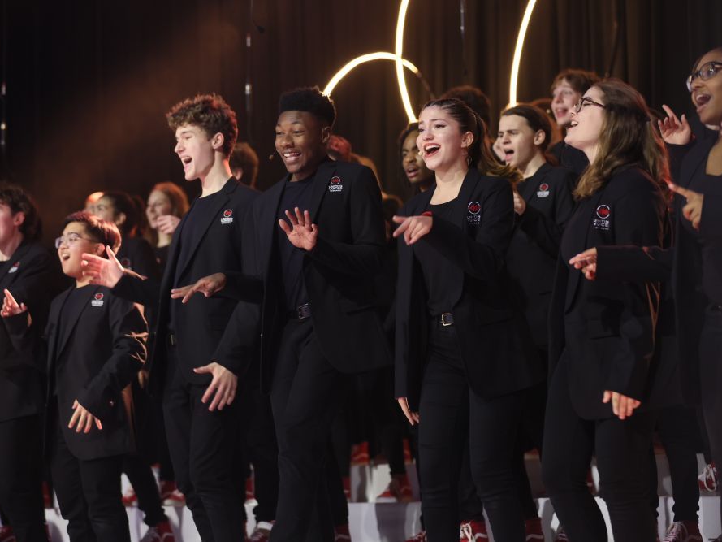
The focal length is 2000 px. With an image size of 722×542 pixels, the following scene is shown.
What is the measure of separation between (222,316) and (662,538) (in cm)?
217

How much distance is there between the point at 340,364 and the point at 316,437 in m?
0.27

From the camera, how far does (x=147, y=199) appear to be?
1519 centimetres

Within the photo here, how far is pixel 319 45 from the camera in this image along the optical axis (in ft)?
47.4

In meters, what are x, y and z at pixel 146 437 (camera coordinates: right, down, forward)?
(-1.26, 0.98, 11.75)

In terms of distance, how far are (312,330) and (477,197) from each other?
2.54 ft

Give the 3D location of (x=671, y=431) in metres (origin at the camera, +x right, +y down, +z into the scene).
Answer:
(1.27, 0.65, 8.16)

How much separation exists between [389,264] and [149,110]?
5439 millimetres

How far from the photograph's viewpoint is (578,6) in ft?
41.5

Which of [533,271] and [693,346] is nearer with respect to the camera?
[693,346]

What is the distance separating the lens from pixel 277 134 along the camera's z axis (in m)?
7.61

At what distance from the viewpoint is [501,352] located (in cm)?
669

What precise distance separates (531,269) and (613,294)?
223 cm

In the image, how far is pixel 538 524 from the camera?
8.28 meters

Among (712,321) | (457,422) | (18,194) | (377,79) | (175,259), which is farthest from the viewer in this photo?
(377,79)

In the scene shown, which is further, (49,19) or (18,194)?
(49,19)

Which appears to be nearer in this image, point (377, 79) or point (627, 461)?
point (627, 461)

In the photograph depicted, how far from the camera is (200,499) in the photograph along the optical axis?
789 centimetres

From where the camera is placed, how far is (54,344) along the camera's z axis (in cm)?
871

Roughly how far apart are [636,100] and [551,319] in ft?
2.53

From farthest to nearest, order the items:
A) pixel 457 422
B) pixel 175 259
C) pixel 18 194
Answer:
pixel 18 194, pixel 175 259, pixel 457 422

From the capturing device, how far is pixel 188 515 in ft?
32.7

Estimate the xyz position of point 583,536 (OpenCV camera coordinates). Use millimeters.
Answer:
(683, 815, 6123)
